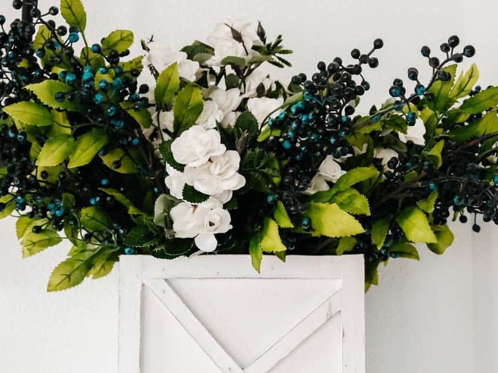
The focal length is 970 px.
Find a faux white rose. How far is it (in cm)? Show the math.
Pixel: (216, 175)
Opposite edges: (186, 181), (237, 170)
Size in pixels = sqrt((237 - 186)^2 + (181 - 170)^2) = 52 px
Physical size: about 3.9 cm
Depth = focal length * physical size / size in pixels = 970 * 3.9 / 52 = 72.8 cm
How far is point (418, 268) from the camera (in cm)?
103.5
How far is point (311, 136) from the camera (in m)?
0.738
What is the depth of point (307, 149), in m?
0.751
